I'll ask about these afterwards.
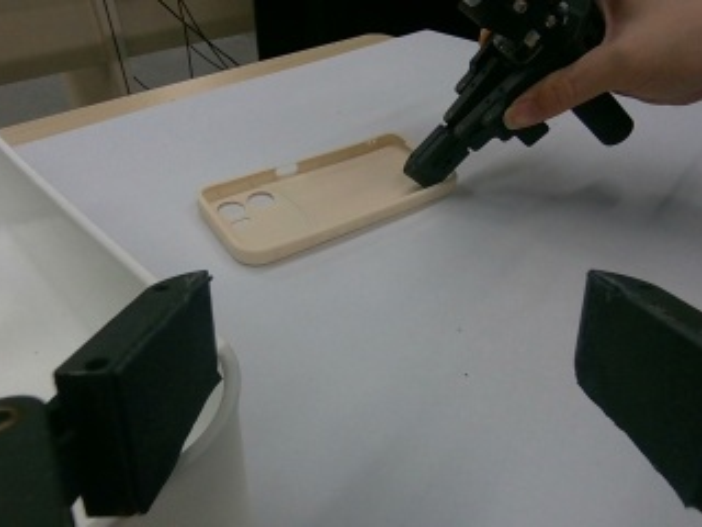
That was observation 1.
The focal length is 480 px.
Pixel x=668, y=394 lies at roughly 7.3 cm from the camera.
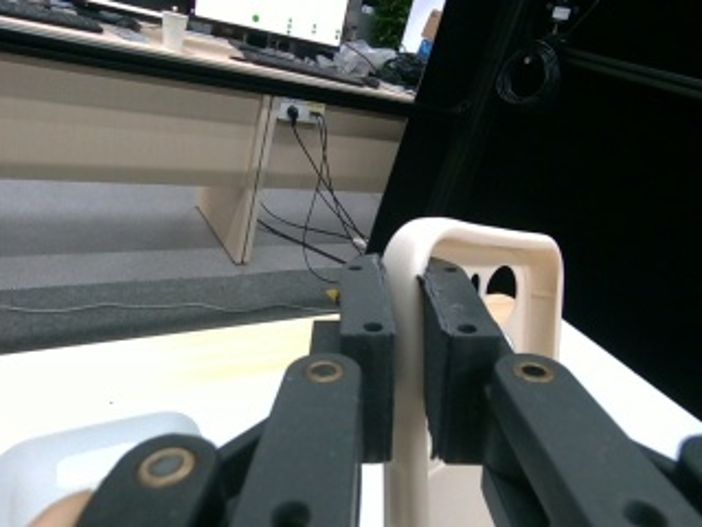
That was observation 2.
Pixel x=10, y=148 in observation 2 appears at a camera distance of 137.7 cm.
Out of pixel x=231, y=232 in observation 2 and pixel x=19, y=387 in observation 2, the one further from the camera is pixel x=231, y=232 in observation 2.
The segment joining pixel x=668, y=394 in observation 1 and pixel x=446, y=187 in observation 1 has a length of 27.8 cm.
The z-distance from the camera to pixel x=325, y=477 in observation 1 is 17.9 cm.
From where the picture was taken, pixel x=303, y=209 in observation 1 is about 32.0 cm away.
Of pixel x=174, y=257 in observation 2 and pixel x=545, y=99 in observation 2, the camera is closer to pixel x=545, y=99 in observation 2.
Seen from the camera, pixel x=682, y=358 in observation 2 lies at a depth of 107.1 cm.
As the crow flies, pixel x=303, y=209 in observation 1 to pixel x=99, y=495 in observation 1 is 26.2 cm.
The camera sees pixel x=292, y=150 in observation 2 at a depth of 174.0 cm.
